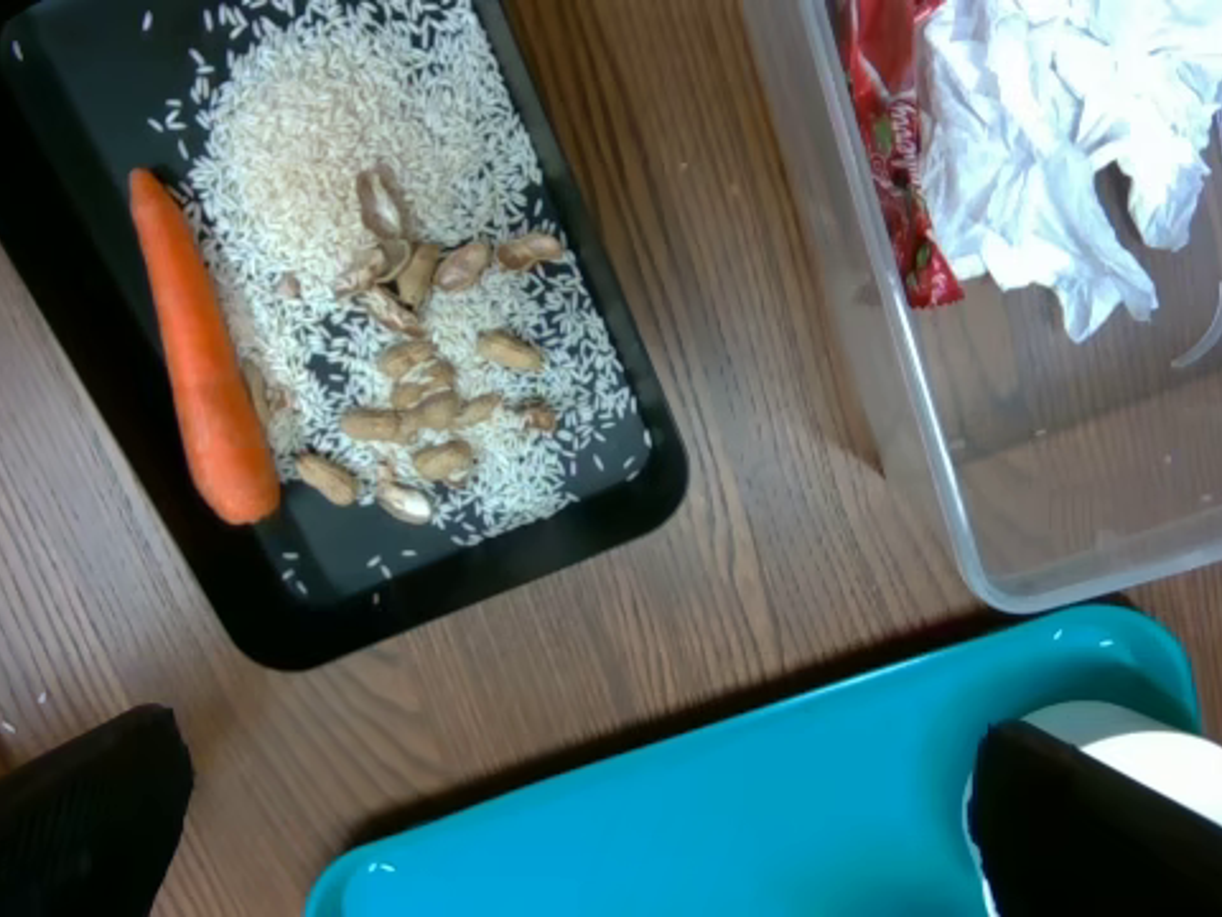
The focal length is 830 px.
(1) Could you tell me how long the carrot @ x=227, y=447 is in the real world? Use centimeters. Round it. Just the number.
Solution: 13
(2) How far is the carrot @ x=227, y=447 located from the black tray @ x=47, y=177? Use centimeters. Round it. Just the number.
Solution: 12
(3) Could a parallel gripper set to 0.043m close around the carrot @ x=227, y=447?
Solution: Yes.
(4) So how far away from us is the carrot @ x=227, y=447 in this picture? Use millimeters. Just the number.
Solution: 309
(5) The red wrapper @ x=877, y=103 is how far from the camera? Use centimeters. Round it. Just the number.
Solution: 27
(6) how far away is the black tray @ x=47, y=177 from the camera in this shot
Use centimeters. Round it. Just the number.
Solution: 30
